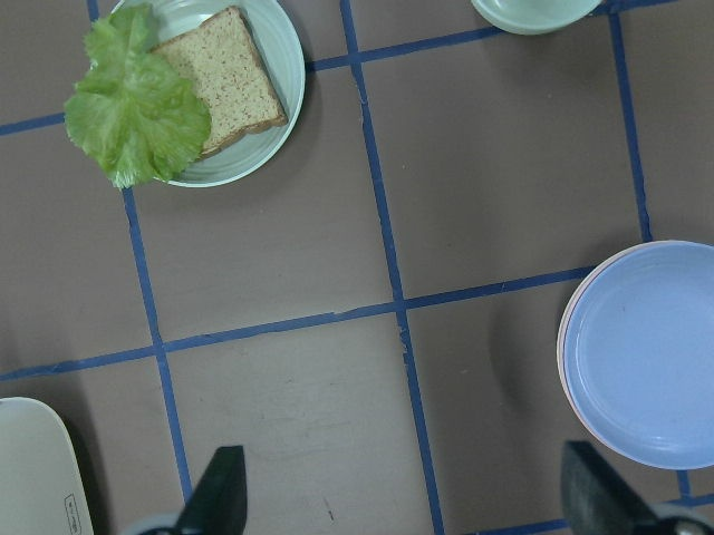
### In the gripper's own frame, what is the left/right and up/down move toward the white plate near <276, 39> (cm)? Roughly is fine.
It's 9 centimetres to the left and 24 centimetres up in the gripper's frame.

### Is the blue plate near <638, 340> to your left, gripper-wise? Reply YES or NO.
NO

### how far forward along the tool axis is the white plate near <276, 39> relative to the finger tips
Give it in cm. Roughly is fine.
Approx. 36 centimetres.

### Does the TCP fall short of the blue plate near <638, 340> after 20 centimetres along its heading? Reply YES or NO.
YES

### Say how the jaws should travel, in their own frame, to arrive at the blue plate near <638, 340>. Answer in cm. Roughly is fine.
Measured from the fingertips in gripper coordinates, the blue plate near <638, 340> lies 25 centimetres to the right, 5 centimetres down and 33 centimetres forward.

